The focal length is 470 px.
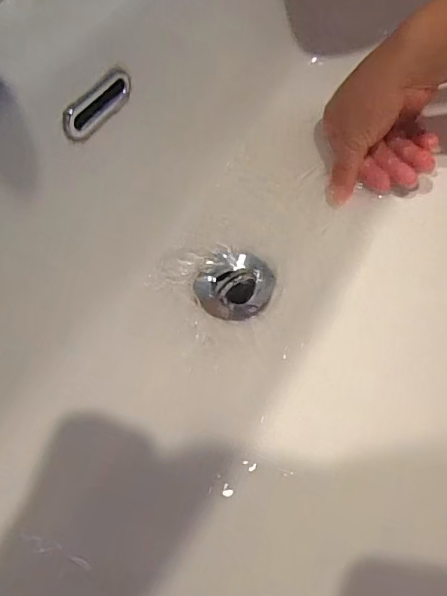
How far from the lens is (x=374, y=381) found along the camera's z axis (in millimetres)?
279

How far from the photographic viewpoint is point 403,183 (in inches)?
14.48

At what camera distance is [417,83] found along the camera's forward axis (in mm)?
325

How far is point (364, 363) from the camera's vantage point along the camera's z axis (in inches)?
11.46

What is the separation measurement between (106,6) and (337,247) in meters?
0.247

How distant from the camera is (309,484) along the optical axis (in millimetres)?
258

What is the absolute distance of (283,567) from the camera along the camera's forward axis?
0.239 m

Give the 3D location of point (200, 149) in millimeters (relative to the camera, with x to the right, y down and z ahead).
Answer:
(-19, -120, 377)

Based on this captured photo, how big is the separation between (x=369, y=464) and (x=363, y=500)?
0.018m

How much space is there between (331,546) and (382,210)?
0.788 feet

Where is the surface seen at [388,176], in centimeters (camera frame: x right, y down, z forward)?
(13.2, -9.8, 37.1)

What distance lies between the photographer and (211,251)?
1.185 feet

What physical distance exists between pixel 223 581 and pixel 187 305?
170 mm

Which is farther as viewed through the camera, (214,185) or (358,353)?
(214,185)

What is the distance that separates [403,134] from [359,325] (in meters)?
0.175

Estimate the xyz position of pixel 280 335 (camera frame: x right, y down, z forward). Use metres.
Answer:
(0.039, 0.026, 0.323)

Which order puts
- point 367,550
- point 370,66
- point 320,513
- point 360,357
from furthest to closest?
point 370,66
point 360,357
point 320,513
point 367,550

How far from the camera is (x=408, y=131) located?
0.377 metres

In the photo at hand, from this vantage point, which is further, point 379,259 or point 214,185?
point 214,185

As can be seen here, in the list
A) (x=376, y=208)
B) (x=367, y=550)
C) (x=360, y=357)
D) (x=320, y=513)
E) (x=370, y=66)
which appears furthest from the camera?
(x=376, y=208)

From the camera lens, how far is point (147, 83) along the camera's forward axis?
361mm

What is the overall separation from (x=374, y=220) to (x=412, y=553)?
0.755 feet

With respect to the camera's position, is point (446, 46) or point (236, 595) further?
point (446, 46)
